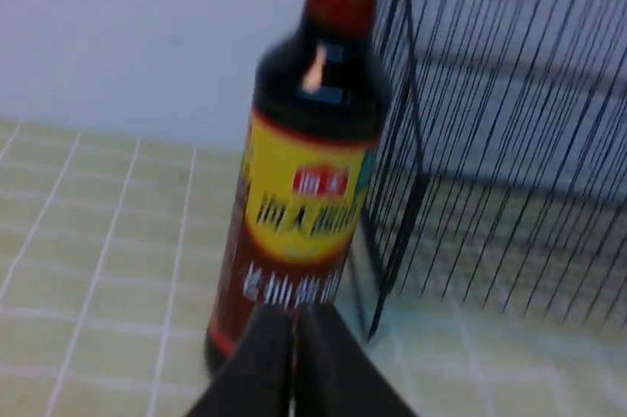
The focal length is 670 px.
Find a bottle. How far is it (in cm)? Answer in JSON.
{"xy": [320, 96], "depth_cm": 28.1}
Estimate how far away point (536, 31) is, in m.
0.57
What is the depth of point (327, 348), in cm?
9.6
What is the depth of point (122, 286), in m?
0.41
